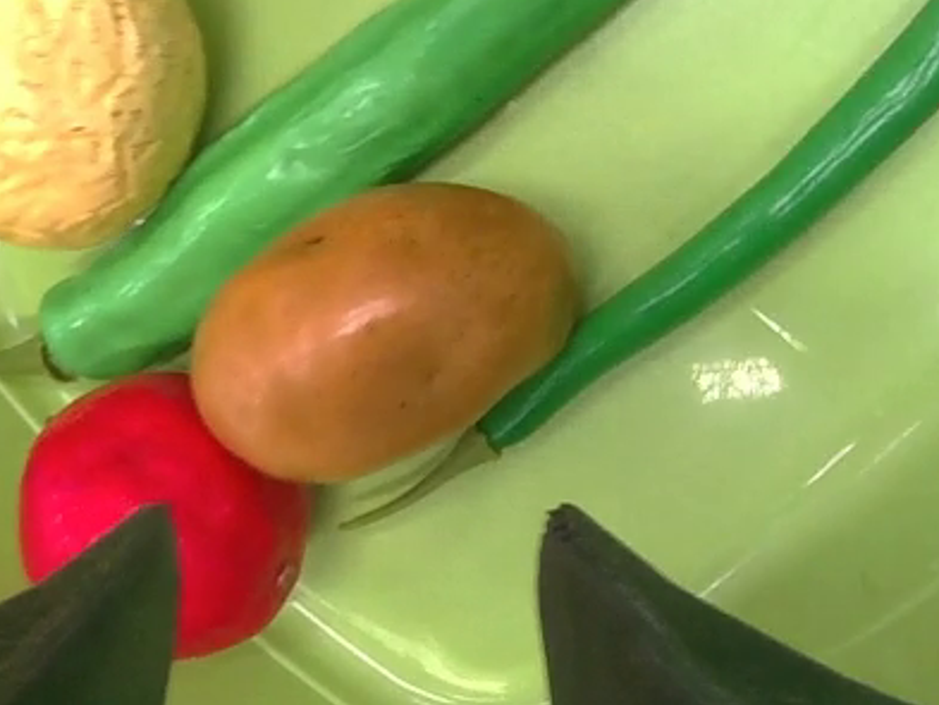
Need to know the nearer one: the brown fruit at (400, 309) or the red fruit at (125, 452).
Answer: The brown fruit.
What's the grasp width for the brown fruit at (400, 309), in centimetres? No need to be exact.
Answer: 5 cm.
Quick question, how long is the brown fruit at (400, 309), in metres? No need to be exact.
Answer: 0.08 m.
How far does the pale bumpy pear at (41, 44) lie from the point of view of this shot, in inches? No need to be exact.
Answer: 9 in.
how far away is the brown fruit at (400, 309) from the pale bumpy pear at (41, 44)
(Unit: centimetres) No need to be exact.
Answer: 10 cm.
